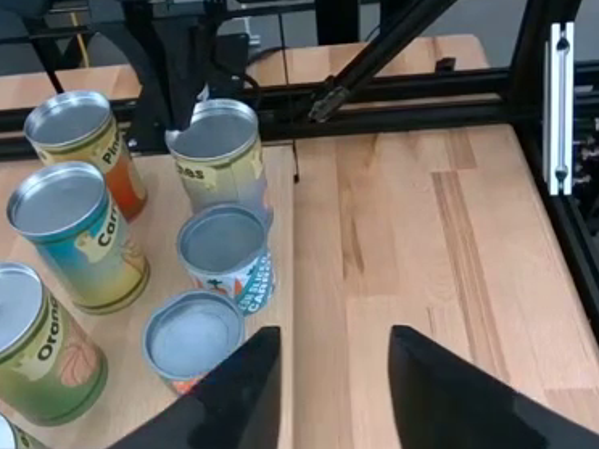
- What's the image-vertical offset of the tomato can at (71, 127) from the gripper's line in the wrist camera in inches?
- 0.4 inches up
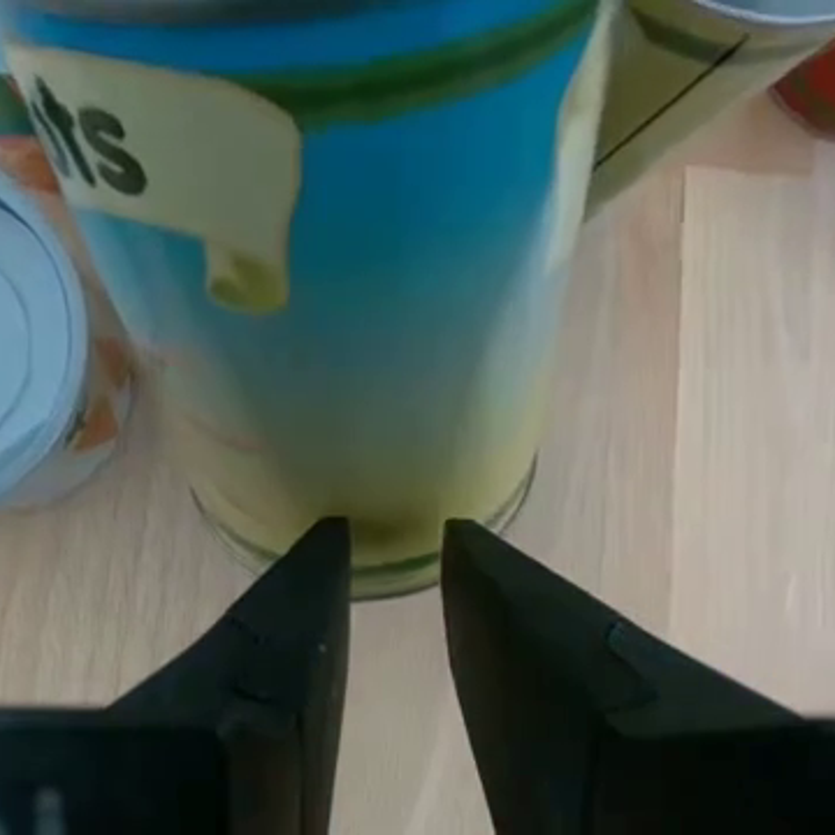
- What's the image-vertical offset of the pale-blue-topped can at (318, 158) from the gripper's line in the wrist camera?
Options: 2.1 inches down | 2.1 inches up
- 2.1 inches up
